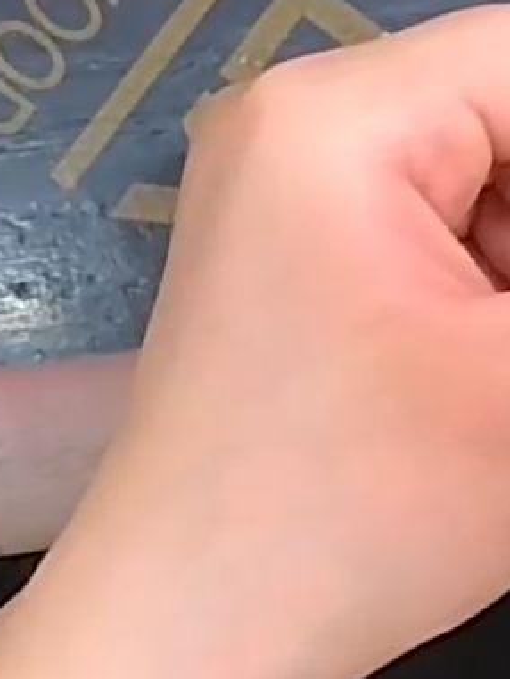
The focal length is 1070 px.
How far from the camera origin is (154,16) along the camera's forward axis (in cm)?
20.0

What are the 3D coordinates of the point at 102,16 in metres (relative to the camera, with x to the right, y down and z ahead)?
(-0.029, -0.062, 0.200)

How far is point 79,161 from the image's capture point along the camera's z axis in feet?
0.653

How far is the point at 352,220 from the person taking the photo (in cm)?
13.2

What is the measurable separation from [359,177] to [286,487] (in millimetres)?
39

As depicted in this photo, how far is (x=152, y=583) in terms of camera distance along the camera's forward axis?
139 mm

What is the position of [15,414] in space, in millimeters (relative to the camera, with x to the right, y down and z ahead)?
(-43, 13, 189)

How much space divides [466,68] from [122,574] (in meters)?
0.079

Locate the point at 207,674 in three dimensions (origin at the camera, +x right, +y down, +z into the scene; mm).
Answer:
(-6, 42, 138)

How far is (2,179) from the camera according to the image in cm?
19.8

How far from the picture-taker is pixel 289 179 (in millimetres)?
134

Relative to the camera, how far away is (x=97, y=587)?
144mm

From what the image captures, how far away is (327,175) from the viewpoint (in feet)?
0.435

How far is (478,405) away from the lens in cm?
12.5
